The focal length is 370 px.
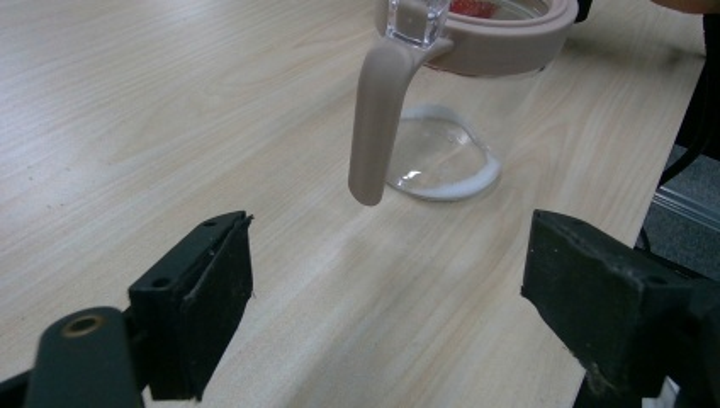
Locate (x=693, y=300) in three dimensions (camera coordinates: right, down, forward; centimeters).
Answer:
(5.7, 1.6, 6.2)

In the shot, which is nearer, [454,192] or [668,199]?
[454,192]

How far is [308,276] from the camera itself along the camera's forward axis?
0.168 metres

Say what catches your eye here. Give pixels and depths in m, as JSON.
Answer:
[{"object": "jar", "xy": [442, 153], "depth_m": 0.175}]

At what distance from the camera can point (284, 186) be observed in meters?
0.200

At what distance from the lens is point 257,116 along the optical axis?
0.236 meters

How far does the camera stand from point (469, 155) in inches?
6.97

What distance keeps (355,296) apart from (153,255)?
9.5cm

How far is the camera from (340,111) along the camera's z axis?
0.801 ft

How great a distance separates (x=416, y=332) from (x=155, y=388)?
0.354ft

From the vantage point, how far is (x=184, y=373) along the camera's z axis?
0.066m

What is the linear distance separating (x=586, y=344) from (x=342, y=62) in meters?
0.257

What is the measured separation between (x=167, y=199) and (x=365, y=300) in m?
0.115

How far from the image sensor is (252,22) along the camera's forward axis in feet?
1.031

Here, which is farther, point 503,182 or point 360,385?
point 503,182

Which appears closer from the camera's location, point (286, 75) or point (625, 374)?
point (625, 374)

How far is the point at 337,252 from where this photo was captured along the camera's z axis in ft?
0.578

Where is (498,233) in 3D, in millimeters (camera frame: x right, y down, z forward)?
(71, 15, 188)
